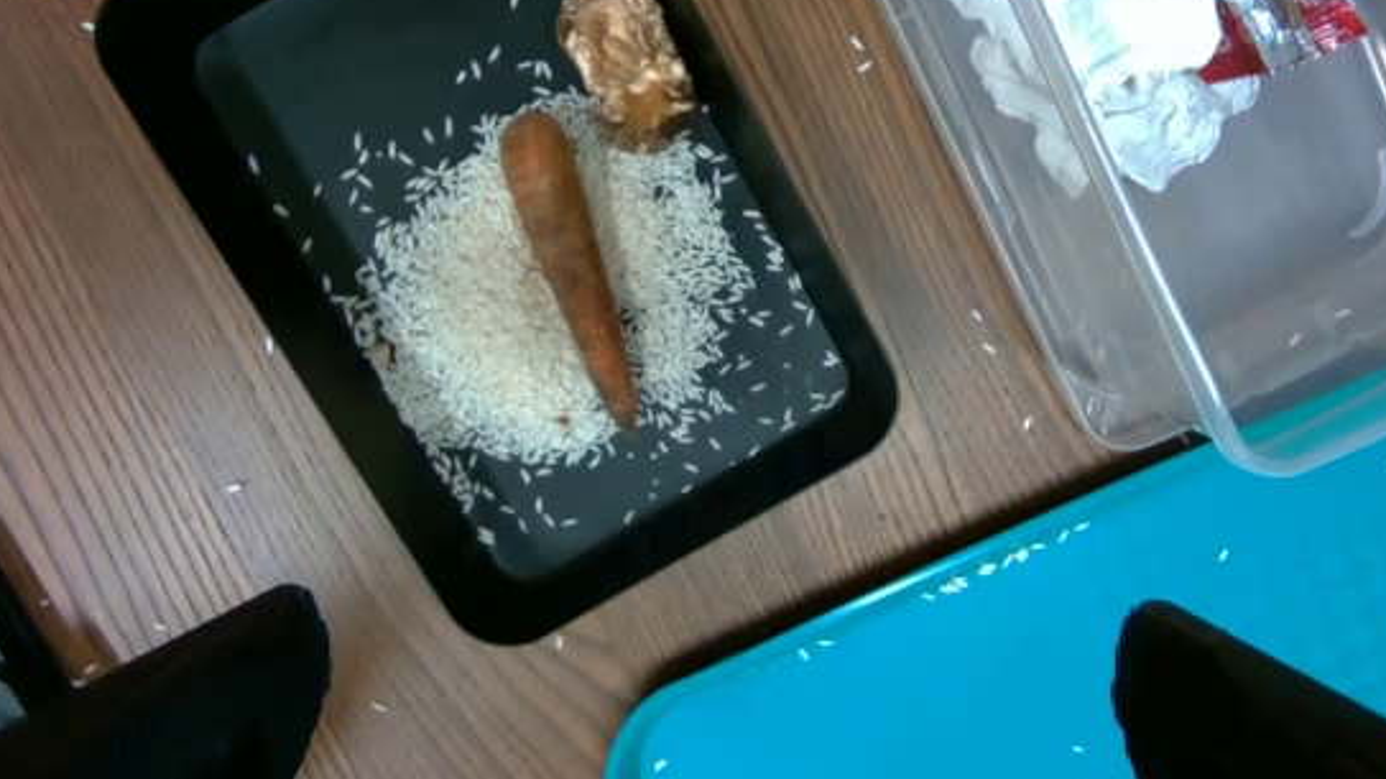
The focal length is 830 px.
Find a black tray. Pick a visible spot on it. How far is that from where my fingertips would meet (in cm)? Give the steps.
Where the fingertips would meet: pixel (717, 635), depth ≈ 9.5 cm
Black tray: pixel (322, 11), depth ≈ 31.2 cm
Ahead = object depth − fingertip depth = 31.2 − 9.5 = 21.7 cm
Right of the fingertips ≈ -15.2 cm
Down from the fingertips ≈ -15.9 cm
Total distance = √(ahead² + right² + down²) = √(21.7² + (-15.2)² + (-15.9)²) = 30.9 cm
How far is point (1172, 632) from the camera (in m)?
0.085
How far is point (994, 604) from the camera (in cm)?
35.5
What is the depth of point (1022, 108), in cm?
32.1
